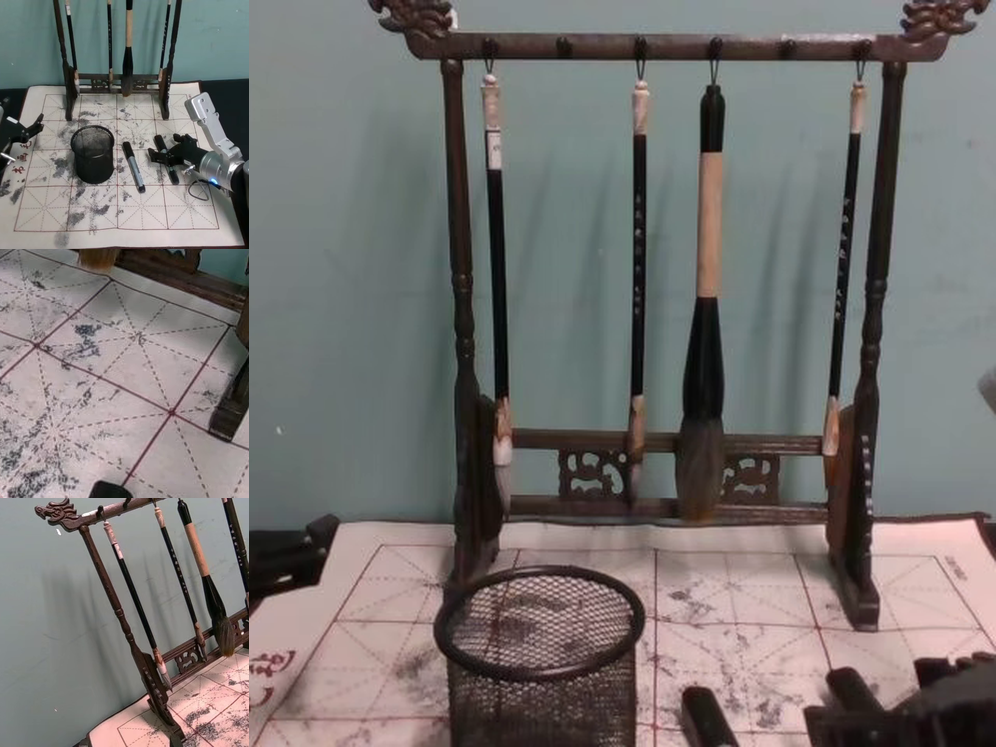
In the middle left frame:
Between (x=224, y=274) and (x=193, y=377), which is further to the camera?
(x=224, y=274)

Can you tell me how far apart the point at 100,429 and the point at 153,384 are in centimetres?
5.0

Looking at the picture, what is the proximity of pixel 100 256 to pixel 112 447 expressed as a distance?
0.109 meters

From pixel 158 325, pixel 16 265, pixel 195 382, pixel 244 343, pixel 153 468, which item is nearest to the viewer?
pixel 153 468

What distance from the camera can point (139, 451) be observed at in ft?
0.772

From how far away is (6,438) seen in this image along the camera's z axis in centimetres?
23.3

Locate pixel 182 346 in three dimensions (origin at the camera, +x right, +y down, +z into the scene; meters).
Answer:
(0.039, -0.018, 0.302)

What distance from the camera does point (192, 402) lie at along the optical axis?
0.870ft

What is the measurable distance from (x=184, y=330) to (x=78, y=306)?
0.266 feet

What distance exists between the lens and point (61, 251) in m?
0.382

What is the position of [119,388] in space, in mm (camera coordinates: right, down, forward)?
(-4, 10, 267)

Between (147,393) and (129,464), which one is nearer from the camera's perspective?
(129,464)

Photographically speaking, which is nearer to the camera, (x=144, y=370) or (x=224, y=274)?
(x=144, y=370)

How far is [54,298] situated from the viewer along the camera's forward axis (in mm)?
330

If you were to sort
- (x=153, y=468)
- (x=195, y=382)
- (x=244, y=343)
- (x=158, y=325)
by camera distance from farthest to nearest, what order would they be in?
(x=158, y=325)
(x=195, y=382)
(x=244, y=343)
(x=153, y=468)

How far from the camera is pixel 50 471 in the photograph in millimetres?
221

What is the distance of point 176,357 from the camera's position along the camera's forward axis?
0.293 metres

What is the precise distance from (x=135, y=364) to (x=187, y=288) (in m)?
0.060

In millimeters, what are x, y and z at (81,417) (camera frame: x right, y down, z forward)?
(-25, 26, 248)

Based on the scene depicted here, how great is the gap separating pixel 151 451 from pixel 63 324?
122 mm

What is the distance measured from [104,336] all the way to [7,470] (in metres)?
0.124

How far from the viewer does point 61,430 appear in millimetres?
240

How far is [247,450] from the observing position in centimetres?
24.3
